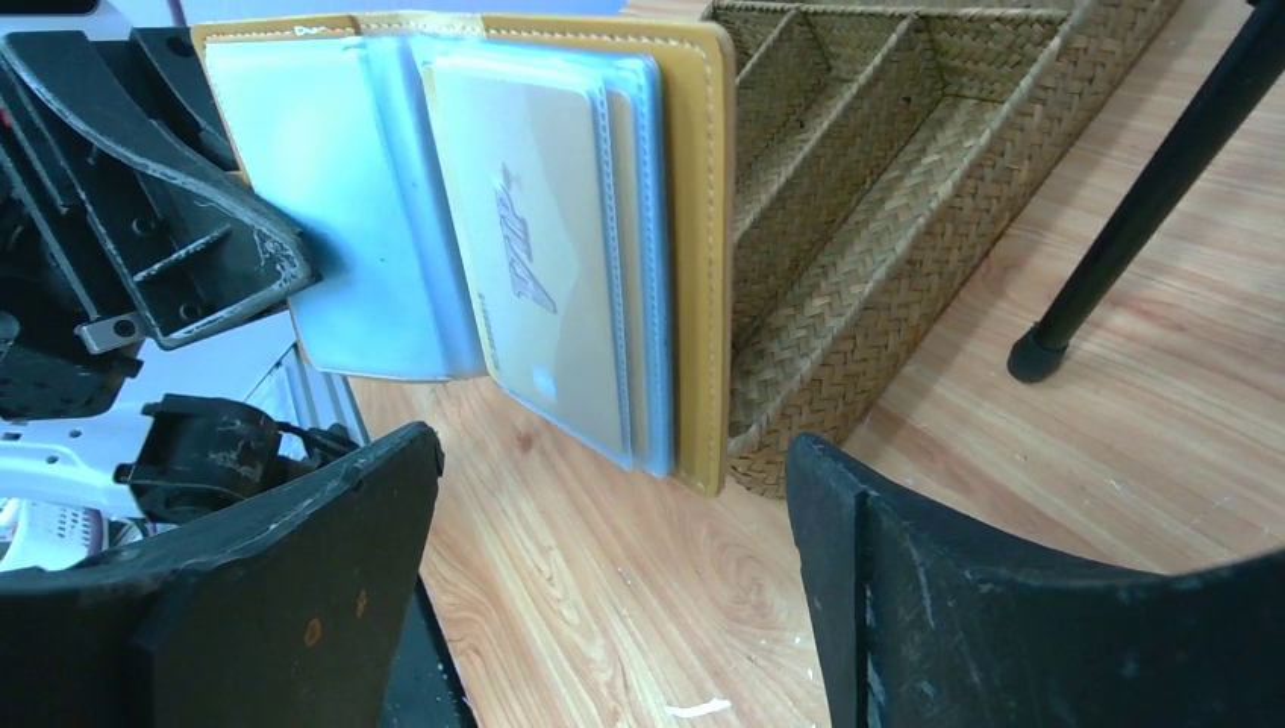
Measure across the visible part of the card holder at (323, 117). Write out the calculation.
True span ≈ 9.3 cm
Edges: (303, 43), (391, 378)
Apparent span = √((391 - 303)² + (378 - 43)²) = 346 px
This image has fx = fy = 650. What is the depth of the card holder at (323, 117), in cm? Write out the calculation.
Depth = focal length · true span / apparent span = 650 · 9.3 / 346 = 17.5 cm
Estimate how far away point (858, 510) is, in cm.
9.8
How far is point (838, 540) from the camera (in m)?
0.11
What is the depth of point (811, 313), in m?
0.36
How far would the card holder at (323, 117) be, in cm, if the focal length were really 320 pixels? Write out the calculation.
Depth = focal length · true span / apparent span = 320 · 9.3 / 346 = 8.6 cm
